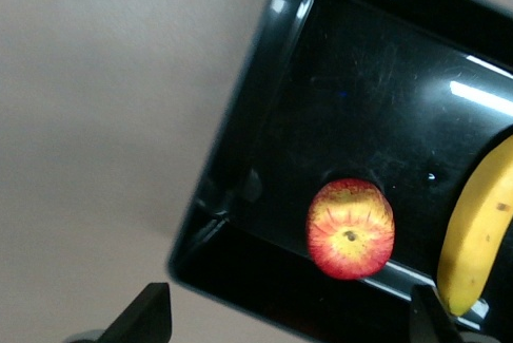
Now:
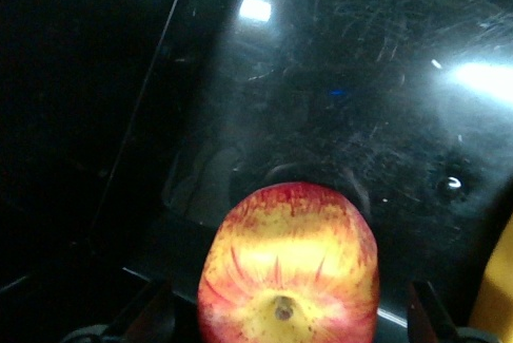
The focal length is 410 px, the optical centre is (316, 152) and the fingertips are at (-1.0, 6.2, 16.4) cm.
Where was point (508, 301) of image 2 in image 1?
[457, 235]
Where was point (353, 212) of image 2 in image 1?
[379, 192]
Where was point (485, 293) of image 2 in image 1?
[447, 234]
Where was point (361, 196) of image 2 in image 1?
[380, 185]
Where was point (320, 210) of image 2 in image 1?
[365, 191]
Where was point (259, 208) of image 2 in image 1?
[333, 191]
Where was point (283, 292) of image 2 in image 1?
[352, 228]
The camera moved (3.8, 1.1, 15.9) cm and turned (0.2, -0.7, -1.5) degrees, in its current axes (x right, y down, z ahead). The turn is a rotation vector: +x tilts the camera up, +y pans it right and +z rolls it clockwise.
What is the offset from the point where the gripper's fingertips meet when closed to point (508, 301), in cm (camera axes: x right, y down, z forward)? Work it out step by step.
Same point in image 1: (457, 235)
Lens distortion: small
Corrected for the turn = (457, 235) rotated by (-0.2, 0.7, 1.5) degrees = (460, 241)
Parallax in y = 241 - 301 = -60 px
Pixels from centre = 241 - 152 = 89 px
Depth = (focal length * move down - pixels from centre * move ahead) / parallax = (410 * 1.1 - 89 * 15.9) / (-60) = (451 - 1415.1) / (-60) = -964.1 / (-60) = 16.1 cm
Right of the camera = (x - centre x) * depth / focal length = (508 - 316) * 16.1 / 410 = 7.5 cm
Down from the camera = (y - centre y) * depth / focal length = (301 - 152) * 16.1 / 410 = 5.9 cm
Offset = (right, down, depth) - fingertips = (7.5, 5.9, 16.1) - (-1.0, 6.2, 16.4) = (8.5, -0.3, -0.3) cm
Between the fingers? no
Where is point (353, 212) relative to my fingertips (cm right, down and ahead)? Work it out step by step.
Same point in image 1: (379, 192)
Lens distortion: small
Corrected for the turn = (379, 192) rotated by (-0.2, 0.7, 1.5) degrees = (383, 195)
Parallax in x = 383 - 353 = 30 px
Pixels from centre = 383 - 316 = 67 px
Depth = (focal length * move right - pixels from centre * move ahead) / parallax = (410 * 3.8 - 67 * 15.9) / 30 = (1558 - 1065.3) / 30 = 492.7 / 30 = 16.4 cm
Right of the camera = (x - centre x) * depth / focal length = (353 - 316) * 16.4 / 410 = 1.5 cm
Down from the camera = (y - centre y) * depth / focal length = (212 - 152) * 16.4 / 410 = 2.4 cm
Offset = (right, down, depth) - fingertips = (1.5, 2.4, 16.4) - (-1.0, 6.2, 16.4) = (2.5, -3.8, 0.0) cm
Between the fingers? no
